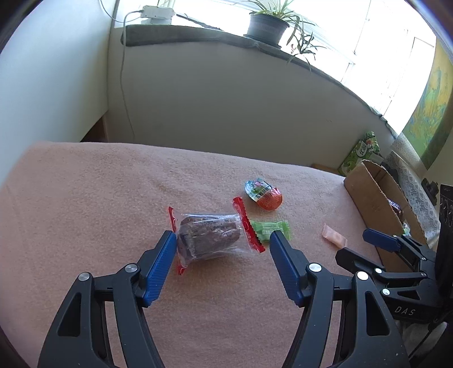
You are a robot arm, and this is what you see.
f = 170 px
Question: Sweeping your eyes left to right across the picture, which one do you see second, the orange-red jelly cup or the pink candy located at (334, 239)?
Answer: the pink candy

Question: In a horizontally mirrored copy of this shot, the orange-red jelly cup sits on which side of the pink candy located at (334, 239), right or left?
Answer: right

